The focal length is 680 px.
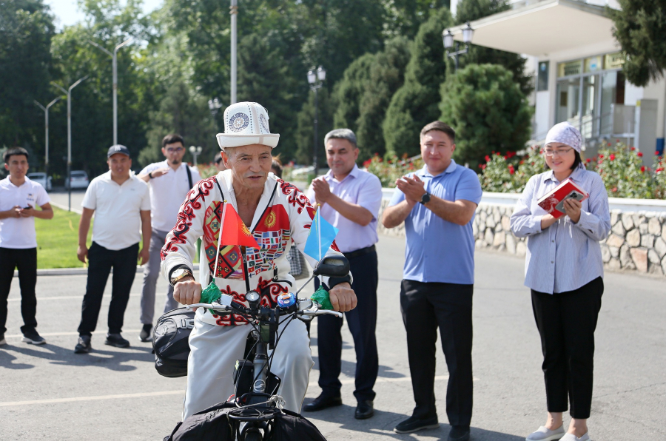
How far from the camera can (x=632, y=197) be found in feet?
43.5

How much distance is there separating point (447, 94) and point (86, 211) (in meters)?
18.6

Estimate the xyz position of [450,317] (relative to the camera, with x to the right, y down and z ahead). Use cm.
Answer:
(83, 68, 484)

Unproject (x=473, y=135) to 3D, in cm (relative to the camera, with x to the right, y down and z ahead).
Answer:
(442, -270, 2153)

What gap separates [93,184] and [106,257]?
827mm

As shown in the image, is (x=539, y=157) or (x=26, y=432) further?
(x=539, y=157)

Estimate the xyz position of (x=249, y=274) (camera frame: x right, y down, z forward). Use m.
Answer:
(-0.41, 0.27, 3.38)

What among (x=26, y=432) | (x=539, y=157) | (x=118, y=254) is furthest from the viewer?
(x=539, y=157)

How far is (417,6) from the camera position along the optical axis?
6312 cm

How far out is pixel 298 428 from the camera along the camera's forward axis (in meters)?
2.60

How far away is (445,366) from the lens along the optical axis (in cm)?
676

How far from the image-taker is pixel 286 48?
6656 centimetres

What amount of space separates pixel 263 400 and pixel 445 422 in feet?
9.66

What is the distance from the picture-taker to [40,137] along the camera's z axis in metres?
68.8

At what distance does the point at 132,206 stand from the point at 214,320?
4.66 meters

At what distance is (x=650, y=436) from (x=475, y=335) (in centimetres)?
321

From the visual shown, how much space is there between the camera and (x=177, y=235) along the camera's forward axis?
328cm

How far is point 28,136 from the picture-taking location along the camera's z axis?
6744 cm

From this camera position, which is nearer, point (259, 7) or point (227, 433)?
point (227, 433)

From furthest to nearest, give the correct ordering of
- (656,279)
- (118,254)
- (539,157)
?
(539,157)
(656,279)
(118,254)

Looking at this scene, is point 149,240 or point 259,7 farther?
point 259,7

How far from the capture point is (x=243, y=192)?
3488 mm

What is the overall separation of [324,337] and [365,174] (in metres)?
1.40
